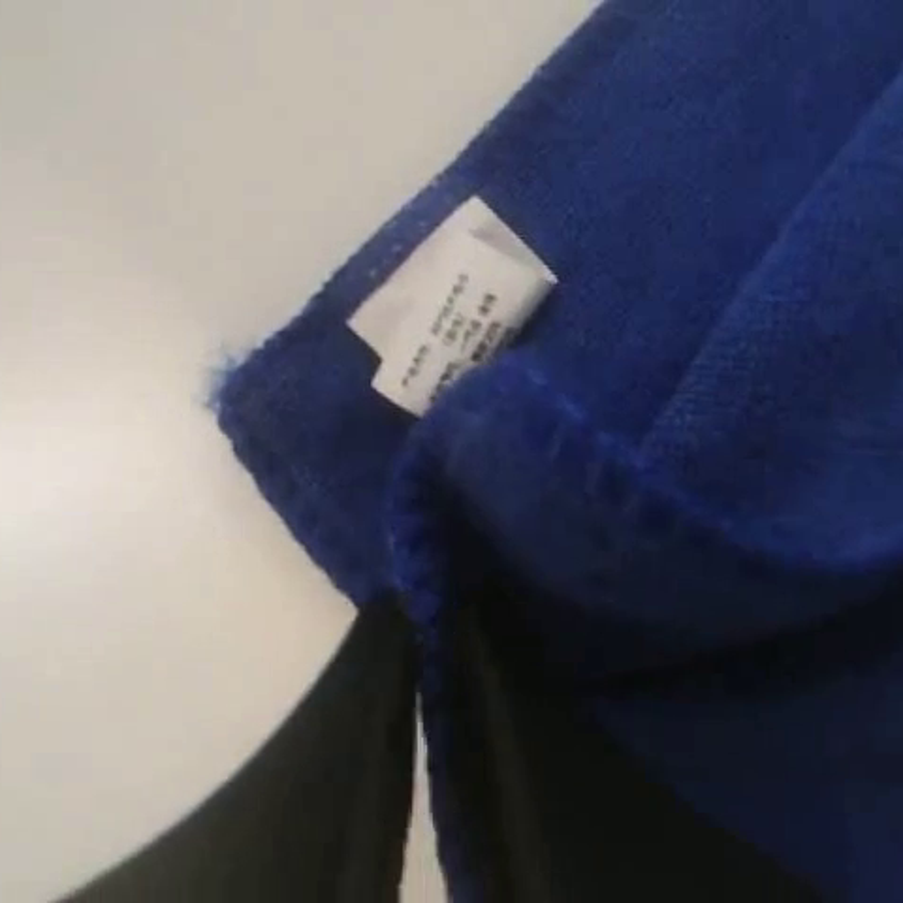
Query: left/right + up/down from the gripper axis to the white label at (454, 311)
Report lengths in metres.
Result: right 0.003 metres, up 0.039 metres
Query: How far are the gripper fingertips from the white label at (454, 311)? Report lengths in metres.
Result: 0.047 metres
